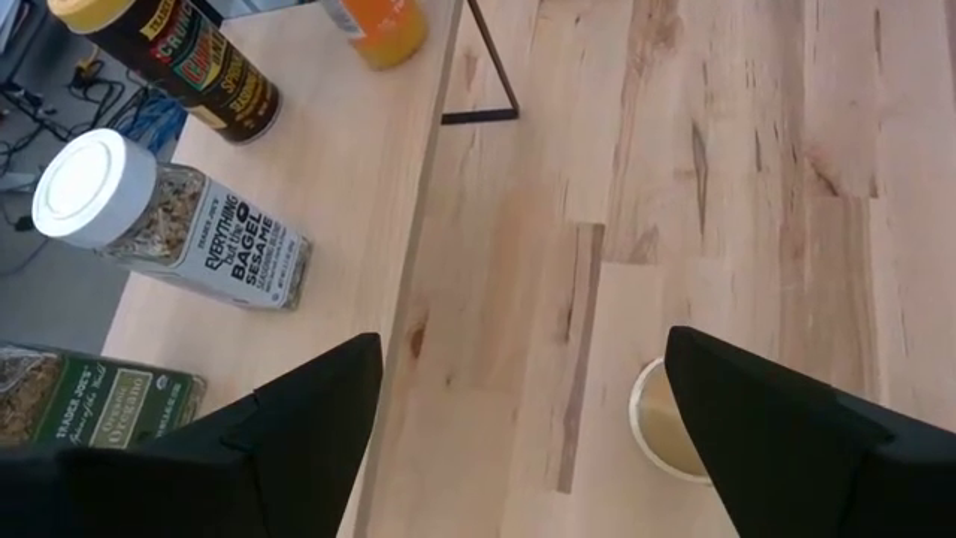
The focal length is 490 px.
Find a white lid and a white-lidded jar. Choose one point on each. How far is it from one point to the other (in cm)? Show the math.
White lid: pixel (97, 181), depth ≈ 17.0 cm
White-lidded jar: pixel (135, 208), depth ≈ 17.4 cm
Difference in the image plane ≈ 1.4 cm
Depth difference = 17.4 - 17.0 = 0.4 cm
Straight-line distance = √(difference in the image plane² + depth difference²) = √(1.4² + 0.4²) = 1.5 cm
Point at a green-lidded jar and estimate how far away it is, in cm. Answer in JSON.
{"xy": [84, 401], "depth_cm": 20.2}
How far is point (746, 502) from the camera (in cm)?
8.1
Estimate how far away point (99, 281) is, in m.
1.604
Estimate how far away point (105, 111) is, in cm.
192.8
